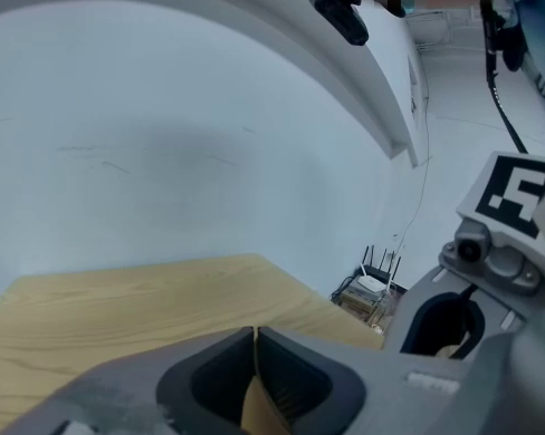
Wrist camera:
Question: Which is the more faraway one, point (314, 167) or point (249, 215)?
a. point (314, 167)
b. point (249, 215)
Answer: a.

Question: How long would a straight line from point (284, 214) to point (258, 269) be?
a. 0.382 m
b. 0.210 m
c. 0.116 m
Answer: b.

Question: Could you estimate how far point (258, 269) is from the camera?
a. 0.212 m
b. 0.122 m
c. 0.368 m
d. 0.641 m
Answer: c.

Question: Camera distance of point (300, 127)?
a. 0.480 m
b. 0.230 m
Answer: a.

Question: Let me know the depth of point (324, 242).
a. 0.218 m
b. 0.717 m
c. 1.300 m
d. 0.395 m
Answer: b.

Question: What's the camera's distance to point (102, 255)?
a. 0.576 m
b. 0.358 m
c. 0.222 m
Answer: c.

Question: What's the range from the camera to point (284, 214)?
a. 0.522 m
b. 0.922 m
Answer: a.

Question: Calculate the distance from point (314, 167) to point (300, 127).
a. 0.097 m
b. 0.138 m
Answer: b.

